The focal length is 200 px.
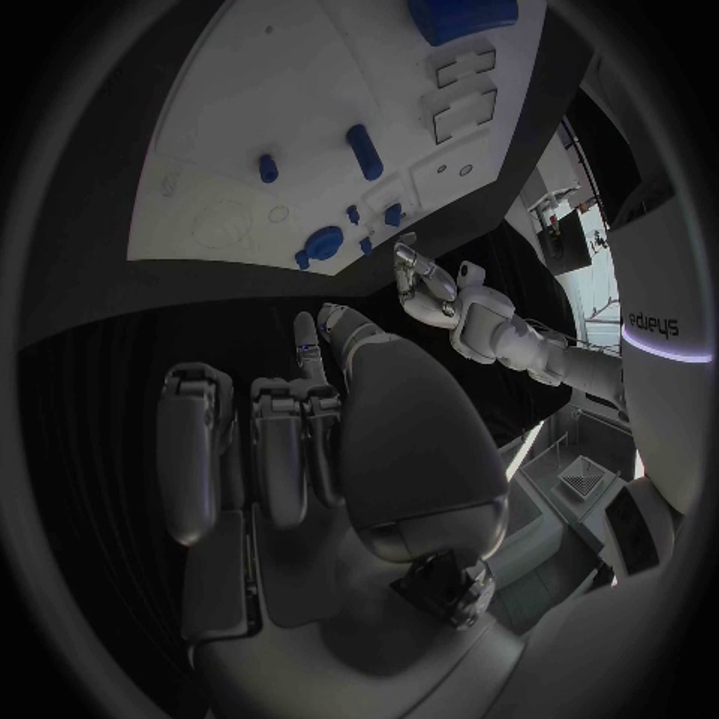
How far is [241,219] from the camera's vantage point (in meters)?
0.17

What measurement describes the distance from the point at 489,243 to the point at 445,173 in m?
1.35

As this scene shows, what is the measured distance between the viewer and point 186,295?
0.23 metres

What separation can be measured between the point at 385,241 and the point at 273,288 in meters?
0.25

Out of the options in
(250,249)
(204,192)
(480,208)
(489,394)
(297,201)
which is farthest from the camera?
(489,394)

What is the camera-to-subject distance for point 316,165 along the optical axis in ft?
0.46

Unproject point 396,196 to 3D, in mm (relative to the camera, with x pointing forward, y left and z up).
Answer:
(242, -57, 183)

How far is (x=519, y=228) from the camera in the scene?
3.853ft

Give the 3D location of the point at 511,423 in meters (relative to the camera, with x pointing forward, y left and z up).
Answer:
(1.058, -1.020, -0.331)

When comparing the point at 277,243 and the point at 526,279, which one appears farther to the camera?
the point at 526,279

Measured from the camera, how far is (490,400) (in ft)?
3.50

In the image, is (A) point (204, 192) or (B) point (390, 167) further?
(B) point (390, 167)

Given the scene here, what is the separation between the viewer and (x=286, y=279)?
1.215ft

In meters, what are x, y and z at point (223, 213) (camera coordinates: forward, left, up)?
(0.147, 0.125, 0.112)

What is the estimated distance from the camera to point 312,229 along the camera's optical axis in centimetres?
25.0

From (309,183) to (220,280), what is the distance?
18.6 centimetres

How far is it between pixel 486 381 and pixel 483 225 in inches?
31.65

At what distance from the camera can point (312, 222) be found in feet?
0.77

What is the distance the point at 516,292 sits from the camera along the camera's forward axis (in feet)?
3.92

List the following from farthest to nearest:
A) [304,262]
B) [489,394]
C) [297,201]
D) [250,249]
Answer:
[489,394] > [304,262] > [250,249] > [297,201]

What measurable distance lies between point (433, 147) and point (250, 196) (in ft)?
0.67

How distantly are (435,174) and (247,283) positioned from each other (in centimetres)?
31.8

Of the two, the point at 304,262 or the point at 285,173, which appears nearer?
the point at 285,173
